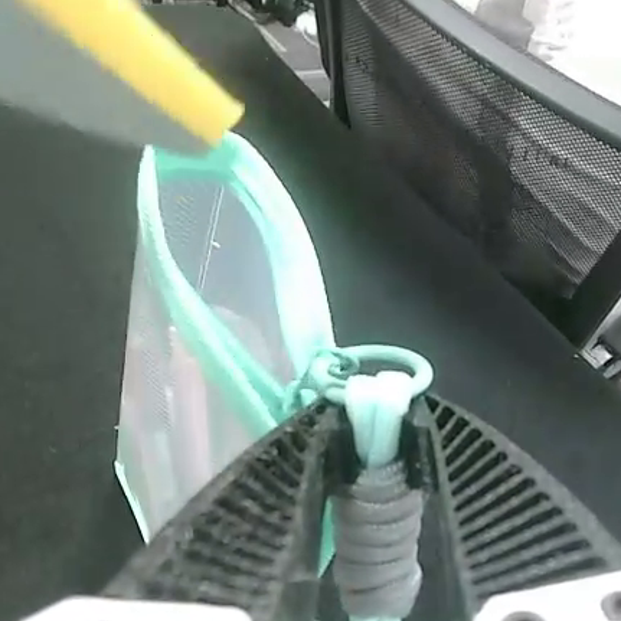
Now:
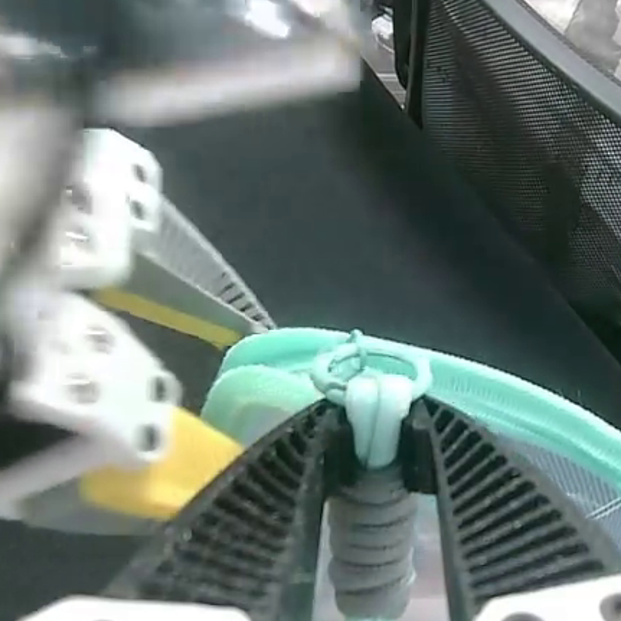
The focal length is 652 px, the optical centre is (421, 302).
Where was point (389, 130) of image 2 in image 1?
[311, 128]
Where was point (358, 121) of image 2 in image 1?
[277, 123]
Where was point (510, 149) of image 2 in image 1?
[438, 135]
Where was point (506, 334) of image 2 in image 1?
[450, 324]
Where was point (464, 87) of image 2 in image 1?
[385, 77]
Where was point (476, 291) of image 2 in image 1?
[415, 284]
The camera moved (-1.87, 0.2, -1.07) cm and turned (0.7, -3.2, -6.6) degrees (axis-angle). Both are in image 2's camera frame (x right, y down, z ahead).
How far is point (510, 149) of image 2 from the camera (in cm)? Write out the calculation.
Same point in image 1: (438, 135)
Lens distortion: small
With the camera's turn undone = (438, 135) rotated by (-0.7, 3.2, 6.6) degrees = (493, 148)
Parallax in x = 493 - 510 = -17 px
Pixels from centre = 493 - 421 = 72 px
Depth = (focal length × move right - pixels from centre × move ahead) / parallax = (652 × (-1.87) - 72 × (-1.07)) / (-17) = (-1219.24 - (-77.04)) / (-17) = -1142.2 / (-17) = 67.2 cm
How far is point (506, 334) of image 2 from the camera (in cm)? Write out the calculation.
Same point in image 1: (450, 324)
Lens distortion: small
With the camera's turn undone = (450, 324) rotated by (-0.7, 3.2, 6.6) degrees = (483, 337)
Parallax in x = 483 - 506 = -23 px
Pixels from centre = 483 - 421 = 62 px
Depth = (focal length × move right - pixels from centre × move ahead) / parallax = (652 × (-1.87) - 62 × (-1.07)) / (-23) = (-1219.24 - (-66.34)) / (-23) = -1152.9 / (-23) = 50.1 cm
